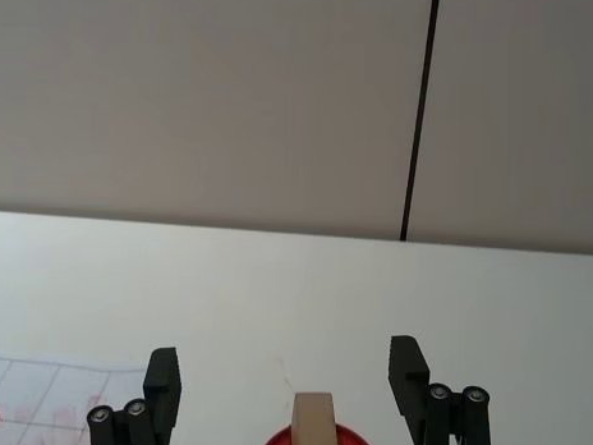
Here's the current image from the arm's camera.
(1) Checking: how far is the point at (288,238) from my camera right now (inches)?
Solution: 16.4 inches
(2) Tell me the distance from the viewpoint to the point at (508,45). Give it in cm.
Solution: 34.0 centimeters
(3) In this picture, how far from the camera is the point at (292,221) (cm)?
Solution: 42.5 centimeters
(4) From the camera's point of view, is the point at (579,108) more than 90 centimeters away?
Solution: no
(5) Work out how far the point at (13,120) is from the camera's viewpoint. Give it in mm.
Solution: 406 millimeters
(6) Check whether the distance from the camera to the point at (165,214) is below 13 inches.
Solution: no
